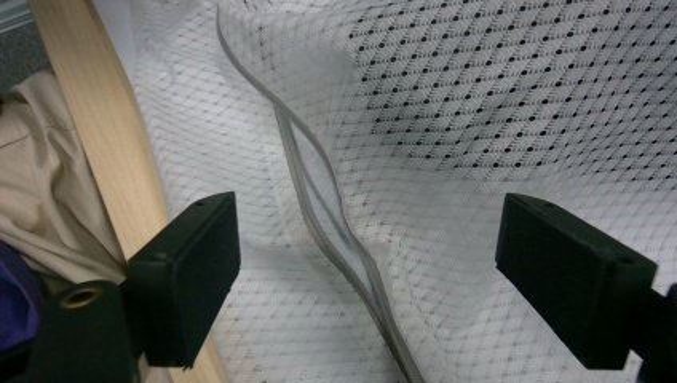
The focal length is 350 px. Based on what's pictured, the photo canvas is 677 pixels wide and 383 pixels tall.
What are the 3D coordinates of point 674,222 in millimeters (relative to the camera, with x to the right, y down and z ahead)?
(177, 16, 180)

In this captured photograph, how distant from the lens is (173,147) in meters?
0.19

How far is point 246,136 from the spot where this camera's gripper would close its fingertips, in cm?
10.7

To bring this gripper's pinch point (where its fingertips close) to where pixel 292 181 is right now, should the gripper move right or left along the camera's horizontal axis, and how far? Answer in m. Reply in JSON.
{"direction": "left", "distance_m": 0.033}

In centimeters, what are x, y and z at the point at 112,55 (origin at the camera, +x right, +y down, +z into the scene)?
(-15.5, -9.5, 23.7)

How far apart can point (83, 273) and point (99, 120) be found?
11.1cm

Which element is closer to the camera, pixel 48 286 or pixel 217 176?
pixel 217 176

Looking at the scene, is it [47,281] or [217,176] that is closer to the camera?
[217,176]

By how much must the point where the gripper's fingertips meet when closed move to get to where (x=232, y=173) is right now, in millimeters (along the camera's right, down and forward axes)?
(-65, -19, 73)

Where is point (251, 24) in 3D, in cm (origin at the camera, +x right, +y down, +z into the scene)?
(-4.9, -9.6, 19.7)

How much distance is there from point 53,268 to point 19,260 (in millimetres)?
19

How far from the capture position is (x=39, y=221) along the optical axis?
0.25m

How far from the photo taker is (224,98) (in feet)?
0.65

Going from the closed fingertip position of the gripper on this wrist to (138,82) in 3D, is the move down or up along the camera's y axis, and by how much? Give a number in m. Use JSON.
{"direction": "up", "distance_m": 0.073}

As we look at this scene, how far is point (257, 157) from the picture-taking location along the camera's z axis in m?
0.19

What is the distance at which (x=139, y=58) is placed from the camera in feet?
0.69

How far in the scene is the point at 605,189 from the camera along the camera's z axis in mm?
188

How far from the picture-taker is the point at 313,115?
194 mm

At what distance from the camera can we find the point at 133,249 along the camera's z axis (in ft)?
0.64

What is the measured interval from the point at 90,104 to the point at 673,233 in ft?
1.15

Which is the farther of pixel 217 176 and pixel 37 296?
pixel 37 296

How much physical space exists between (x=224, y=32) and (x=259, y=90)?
0.04 metres

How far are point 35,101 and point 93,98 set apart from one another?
0.241 feet

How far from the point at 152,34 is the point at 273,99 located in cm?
9.6

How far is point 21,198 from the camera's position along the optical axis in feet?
0.81
